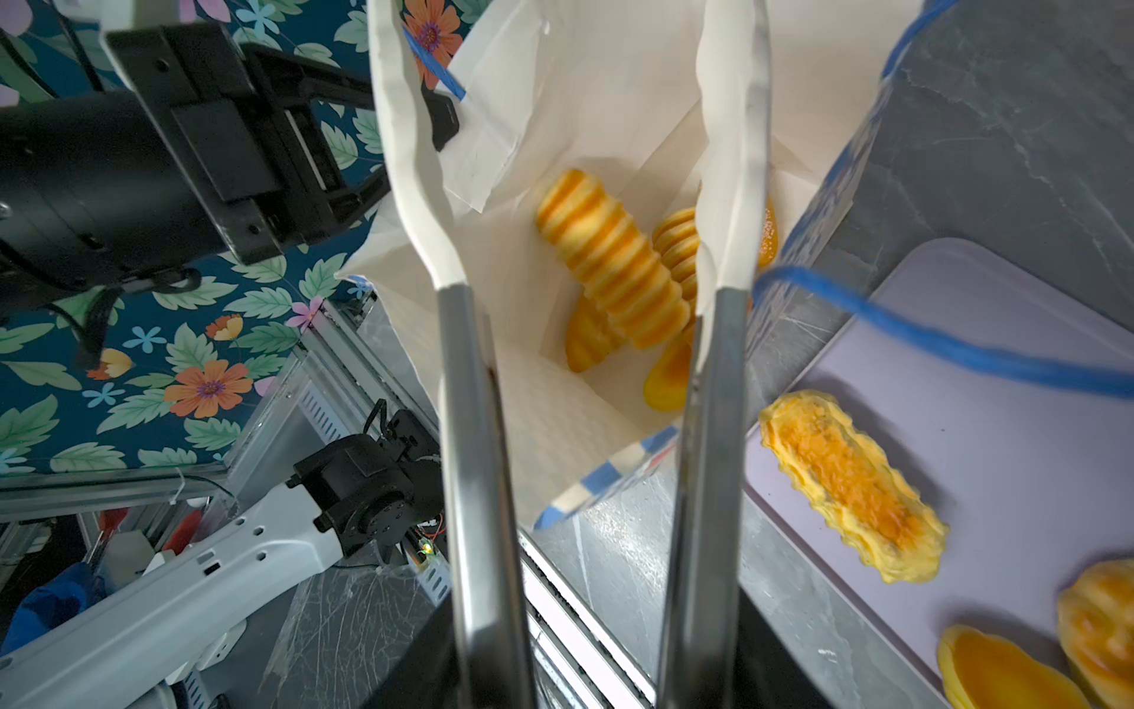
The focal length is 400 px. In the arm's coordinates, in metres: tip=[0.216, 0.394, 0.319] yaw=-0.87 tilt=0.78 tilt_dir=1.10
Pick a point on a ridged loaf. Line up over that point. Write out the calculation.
Ridged loaf: pixel (613, 257)
Spot straight below the gripper: (588, 569)
Error right in the image ≈ -0.035 m (as if seen from straight overhead; perspective puts the point's pixel right of the landing spot)
Error up in the image ≈ 0.140 m
Image right, in the arm's axes = (cos(yaw), sin(yaw)) = (cos(-0.87), sin(-0.87)) = (0.645, -0.764)
Image up, in the arm's axes = (-sin(yaw), cos(yaw)) = (0.764, 0.645)
Move = error right × image right + error up × image up = -0.035 × (0.645, -0.764) + 0.140 × (0.764, 0.645) = (0.084, 0.117) m
Goal = tip + move = (0.216, 0.394) + (0.084, 0.117) = (0.300, 0.511) m
Distance to move = √(0.084² + 0.117²) = 0.144 m
Lined up already (within 0.02 m)? 0.144 ≥ 0.02, so no
